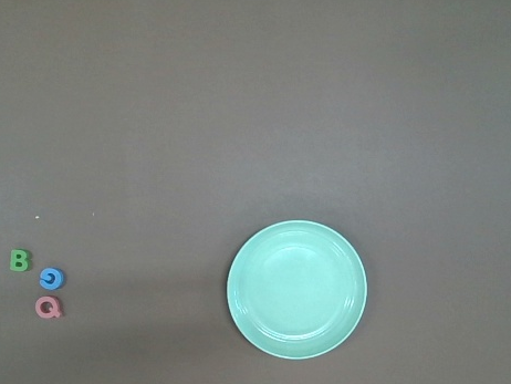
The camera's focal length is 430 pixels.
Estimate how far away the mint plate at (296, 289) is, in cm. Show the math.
Real size ≈ 19.8 cm
Edge pixels: (227, 289), (367, 289)
Apparent size = 367 - 227 = 140 px
Distance from the camera = focal length × real size / apparent size = 430 × 19.8 / 140 = 60.8 cm
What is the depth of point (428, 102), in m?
0.61
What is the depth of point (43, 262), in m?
0.62
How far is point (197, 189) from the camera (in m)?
0.62
